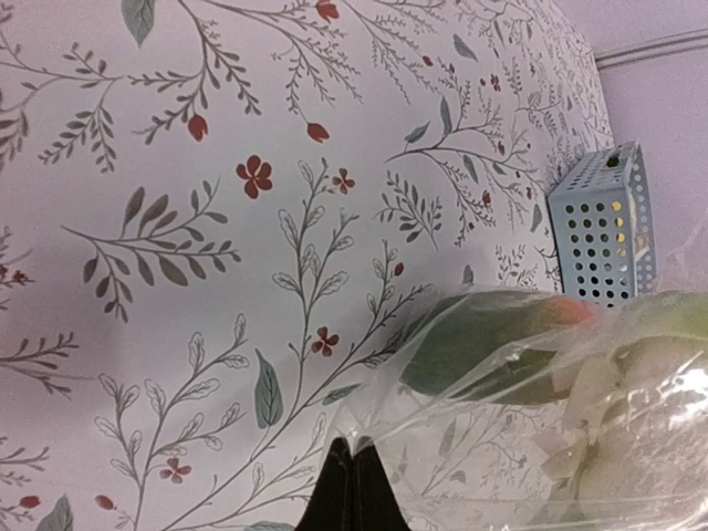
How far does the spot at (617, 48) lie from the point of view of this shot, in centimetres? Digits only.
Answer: 55.5
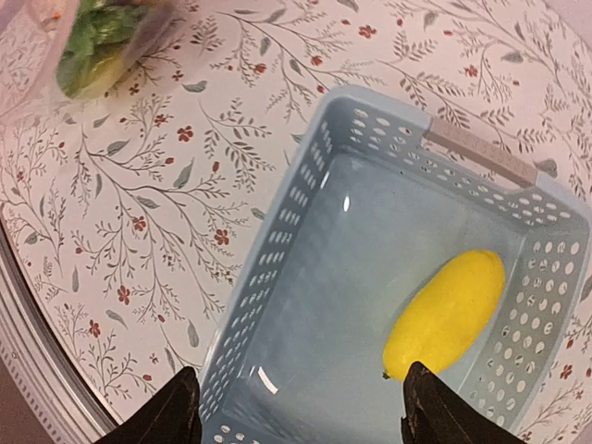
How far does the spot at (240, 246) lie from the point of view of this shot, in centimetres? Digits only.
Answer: 26.3
